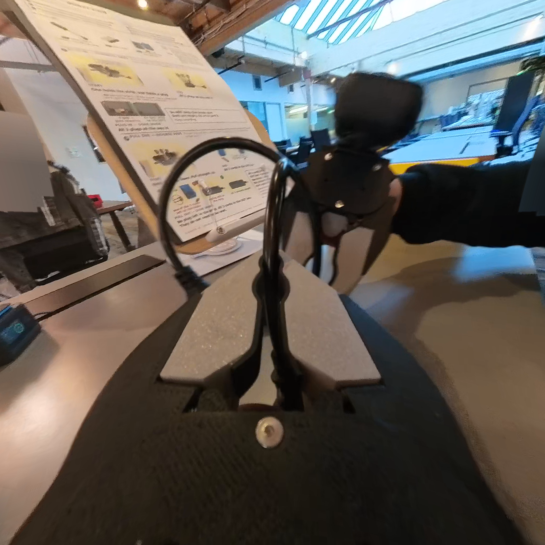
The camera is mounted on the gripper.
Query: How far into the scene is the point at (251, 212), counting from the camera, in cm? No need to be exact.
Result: 40
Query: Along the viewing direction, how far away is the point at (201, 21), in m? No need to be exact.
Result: 4.36
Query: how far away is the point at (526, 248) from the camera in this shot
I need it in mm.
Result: 354
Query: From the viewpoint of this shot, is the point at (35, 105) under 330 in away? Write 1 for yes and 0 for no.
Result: 1
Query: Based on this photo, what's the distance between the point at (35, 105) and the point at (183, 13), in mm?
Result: 3061
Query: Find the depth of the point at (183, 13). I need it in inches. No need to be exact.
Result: 162
